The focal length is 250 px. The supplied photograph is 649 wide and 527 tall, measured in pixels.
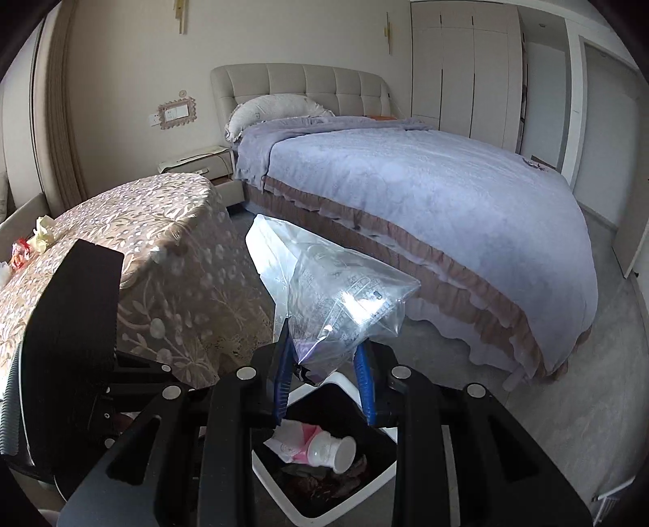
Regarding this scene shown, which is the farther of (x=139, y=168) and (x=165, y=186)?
(x=139, y=168)

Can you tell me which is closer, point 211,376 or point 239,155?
point 211,376

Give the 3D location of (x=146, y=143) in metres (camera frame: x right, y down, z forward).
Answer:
(-1.215, -0.841, 1.228)

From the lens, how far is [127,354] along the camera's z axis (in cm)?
13.0

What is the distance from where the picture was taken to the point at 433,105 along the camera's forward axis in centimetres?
253.5

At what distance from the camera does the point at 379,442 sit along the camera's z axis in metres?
0.315

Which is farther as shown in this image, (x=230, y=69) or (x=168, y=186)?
(x=230, y=69)

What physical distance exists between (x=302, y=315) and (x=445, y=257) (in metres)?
0.603

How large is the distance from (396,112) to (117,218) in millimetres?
3076

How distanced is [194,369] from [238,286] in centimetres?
15.9

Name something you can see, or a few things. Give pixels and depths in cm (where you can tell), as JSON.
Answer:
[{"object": "bed", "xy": [426, 194], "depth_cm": 60.6}, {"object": "cloth-covered tabletop", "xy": [134, 227], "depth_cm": 30.5}, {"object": "clear plastic bag", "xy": [333, 292]}]

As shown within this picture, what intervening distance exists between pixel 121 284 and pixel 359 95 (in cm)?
259.3

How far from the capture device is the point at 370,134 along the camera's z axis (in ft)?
3.989

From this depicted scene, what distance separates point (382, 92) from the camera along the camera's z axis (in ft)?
7.220

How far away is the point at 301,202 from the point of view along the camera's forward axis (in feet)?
3.446

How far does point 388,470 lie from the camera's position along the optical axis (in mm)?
251

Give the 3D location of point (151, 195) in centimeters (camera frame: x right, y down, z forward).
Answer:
(-36.8, -15.1, 42.4)

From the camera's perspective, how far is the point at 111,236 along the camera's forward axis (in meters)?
0.289
